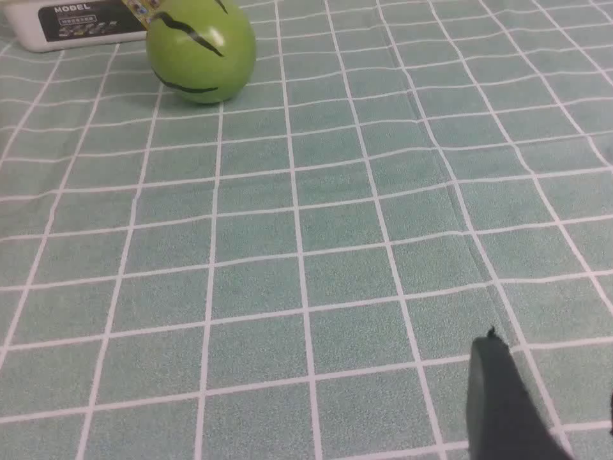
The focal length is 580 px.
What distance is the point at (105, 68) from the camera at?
515 mm.

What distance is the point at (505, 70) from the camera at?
447 mm.

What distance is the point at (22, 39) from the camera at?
540 mm.

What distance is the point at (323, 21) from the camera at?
547 mm.

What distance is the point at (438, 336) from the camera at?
269 mm.

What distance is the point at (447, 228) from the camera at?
322 mm.

